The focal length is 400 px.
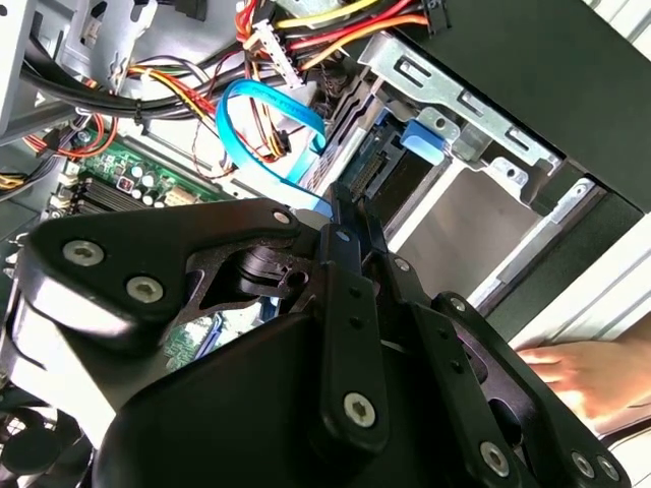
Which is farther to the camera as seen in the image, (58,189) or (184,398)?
(58,189)

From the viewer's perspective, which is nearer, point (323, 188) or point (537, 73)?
point (537, 73)

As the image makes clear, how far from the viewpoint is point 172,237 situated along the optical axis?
0.085 meters

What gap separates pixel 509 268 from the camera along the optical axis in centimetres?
16.7

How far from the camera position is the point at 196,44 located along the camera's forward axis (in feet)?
0.893

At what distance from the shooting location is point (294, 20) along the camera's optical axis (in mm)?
117

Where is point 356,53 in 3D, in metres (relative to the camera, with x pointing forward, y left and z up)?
(0.127, -0.010, 0.060)

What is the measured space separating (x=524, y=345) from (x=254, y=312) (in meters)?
0.277

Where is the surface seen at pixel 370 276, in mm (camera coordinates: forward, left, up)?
(126, -15, -11)

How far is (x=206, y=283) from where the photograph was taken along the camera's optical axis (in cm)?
9.7

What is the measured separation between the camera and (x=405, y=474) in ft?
0.216

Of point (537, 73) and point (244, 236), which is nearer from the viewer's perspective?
point (244, 236)

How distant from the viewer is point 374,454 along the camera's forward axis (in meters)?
0.060

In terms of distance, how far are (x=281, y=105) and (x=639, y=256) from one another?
365 millimetres

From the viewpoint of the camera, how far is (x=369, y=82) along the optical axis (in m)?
0.210

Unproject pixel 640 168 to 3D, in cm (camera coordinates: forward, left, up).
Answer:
(14.1, -11.2, 2.6)

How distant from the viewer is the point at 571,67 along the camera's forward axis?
0.125 metres

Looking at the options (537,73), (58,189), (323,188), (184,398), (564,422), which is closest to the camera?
(184,398)

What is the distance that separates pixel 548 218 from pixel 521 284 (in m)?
0.028

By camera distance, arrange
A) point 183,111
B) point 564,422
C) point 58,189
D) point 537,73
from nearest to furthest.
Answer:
point 564,422
point 537,73
point 183,111
point 58,189

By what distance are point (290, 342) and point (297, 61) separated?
0.091m

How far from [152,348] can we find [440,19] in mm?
104

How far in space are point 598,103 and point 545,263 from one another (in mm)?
61
